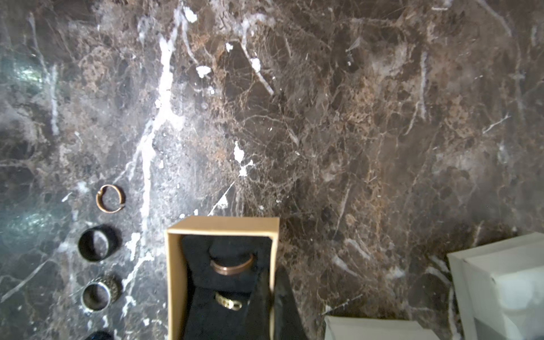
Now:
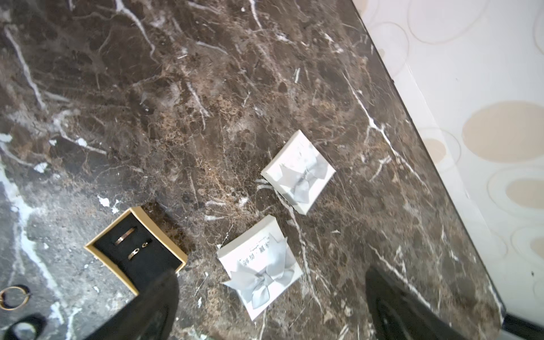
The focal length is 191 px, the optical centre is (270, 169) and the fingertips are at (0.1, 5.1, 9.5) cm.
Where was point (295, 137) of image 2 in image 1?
out of view
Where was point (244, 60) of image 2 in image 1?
[531, 59]
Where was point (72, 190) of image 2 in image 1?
[216, 118]
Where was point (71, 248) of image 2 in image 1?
[180, 185]
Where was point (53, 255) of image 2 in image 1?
[162, 180]
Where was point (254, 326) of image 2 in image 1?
out of view
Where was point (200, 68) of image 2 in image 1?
[454, 40]
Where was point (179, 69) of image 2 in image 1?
[424, 26]
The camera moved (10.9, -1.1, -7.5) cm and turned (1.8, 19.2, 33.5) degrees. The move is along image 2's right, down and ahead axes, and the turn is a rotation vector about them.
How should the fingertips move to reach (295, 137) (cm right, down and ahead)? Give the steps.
In image 1: out of view, so can't triangulate
Depth by eye: about 24.7 cm
Right of the camera: about 3.2 cm
Down from the camera: about -3.8 cm
Offset = (right, down, depth) - fingertips = (3.2, -3.8, 24.7) - (0.1, 5.1, 9.5) = (3.1, -8.9, 15.2) cm
Between the fingers? no
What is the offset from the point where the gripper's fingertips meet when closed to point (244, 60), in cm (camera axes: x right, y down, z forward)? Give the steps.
In image 1: (531, 59)
Lens distortion: small
Corrected for the turn = (531, 59) rotated by (-1.8, -19.2, -33.5) degrees = (334, 14)
Shift in x = 334 - 244 = 90 px
Pixels from centre = 334 - 270 = 64 px
Depth = (focal length * move right - pixels from centre * move ahead) / shift = (191 * 10.9 - 64 * (-7.5)) / 90 = (2081.9 - (-480)) / 90 = 2561.9 / 90 = 28.5 cm
Right of the camera: about -4.0 cm
Down from the camera: about -15.2 cm
Offset = (right, down, depth) - fingertips = (-4.0, -15.2, 28.5) - (0.1, 5.1, 9.5) = (-4.1, -20.3, 19.0) cm
Between the fingers? no
